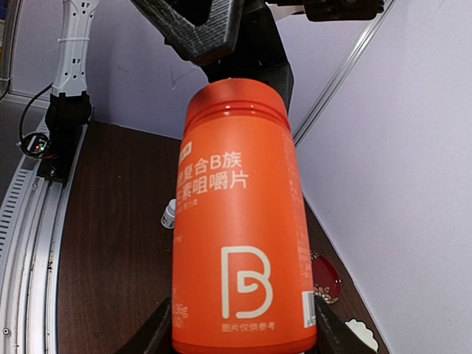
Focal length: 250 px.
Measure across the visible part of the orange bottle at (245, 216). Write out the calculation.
True span ≈ 4.5 cm
Edges: (176, 216), (304, 216)
Span in pixels = 304 - 176 = 128 px
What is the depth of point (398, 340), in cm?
47.8
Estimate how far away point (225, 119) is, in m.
0.092
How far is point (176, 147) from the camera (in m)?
0.701
